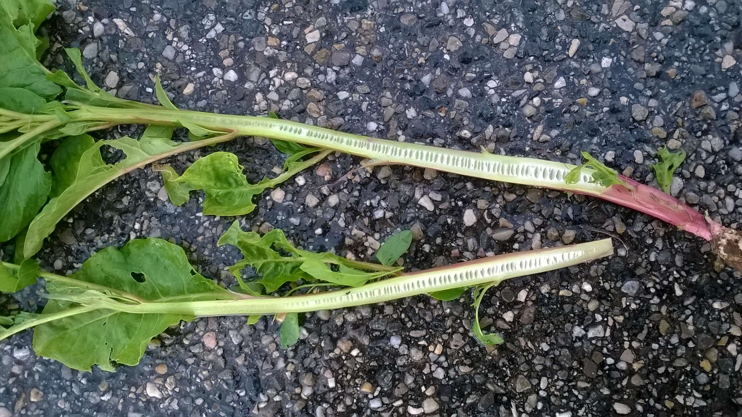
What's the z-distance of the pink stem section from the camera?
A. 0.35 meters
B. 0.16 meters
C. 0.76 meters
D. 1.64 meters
A
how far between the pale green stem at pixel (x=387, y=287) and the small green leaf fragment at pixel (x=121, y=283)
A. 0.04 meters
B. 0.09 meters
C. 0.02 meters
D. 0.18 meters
D
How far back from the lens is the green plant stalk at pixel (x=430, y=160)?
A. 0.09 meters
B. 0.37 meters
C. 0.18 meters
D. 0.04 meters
B
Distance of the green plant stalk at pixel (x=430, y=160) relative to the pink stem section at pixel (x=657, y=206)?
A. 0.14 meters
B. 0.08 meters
A
